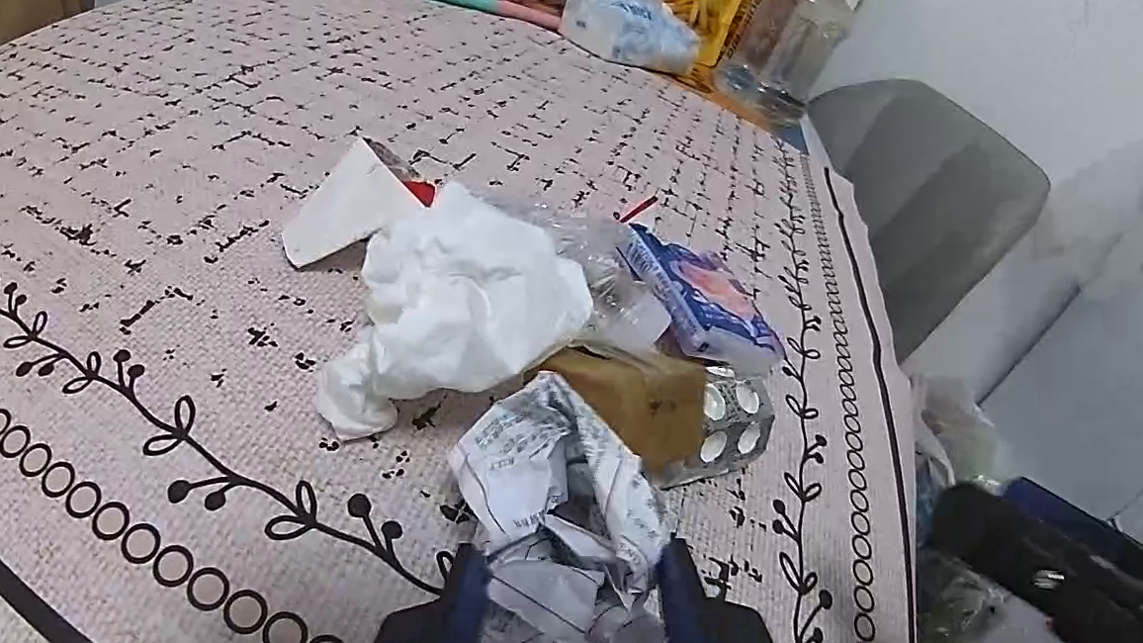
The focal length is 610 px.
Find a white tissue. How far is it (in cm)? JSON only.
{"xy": [472, 297], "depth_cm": 14.4}
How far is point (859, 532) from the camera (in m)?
0.213
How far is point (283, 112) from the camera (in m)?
0.270
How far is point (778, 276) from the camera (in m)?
0.334
